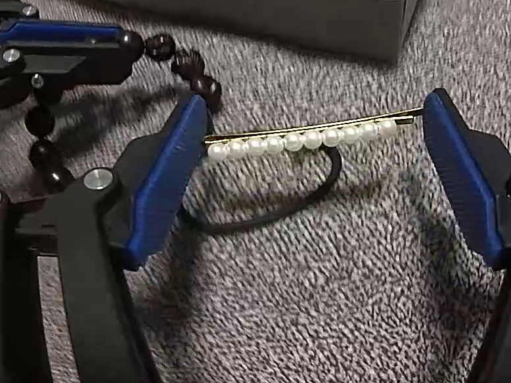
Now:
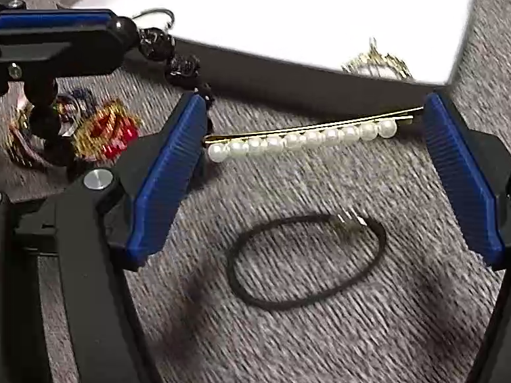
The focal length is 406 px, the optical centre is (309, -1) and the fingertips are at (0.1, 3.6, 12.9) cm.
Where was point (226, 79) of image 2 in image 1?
[191, 7]
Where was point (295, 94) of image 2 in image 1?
[260, 20]
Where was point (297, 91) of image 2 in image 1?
[262, 17]
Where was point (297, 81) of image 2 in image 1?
[261, 5]
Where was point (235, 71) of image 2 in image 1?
out of view
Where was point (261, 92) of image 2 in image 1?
[226, 18]
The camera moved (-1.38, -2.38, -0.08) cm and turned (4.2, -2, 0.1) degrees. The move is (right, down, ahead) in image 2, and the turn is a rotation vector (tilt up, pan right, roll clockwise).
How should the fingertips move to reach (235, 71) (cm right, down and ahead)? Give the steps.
Match in image 1: out of view, so can't triangulate
Depth ≈ 20.7 cm
Right of the camera = (x − centre x) × depth / focal length = (235 − 309) × 20.7 / 406 = -3.8 cm
Down from the camera = (y − centre y) × depth / focal length = (71 − (-1)) × 20.7 / 406 = 3.7 cm
Offset = (right, down, depth) − fingertips = (-3.8, 3.7, 20.7) − (0.1, 3.6, 12.9) = (-3.9, 0.1, 7.8) cm
If I closed now, would that point be between the fingertips? no
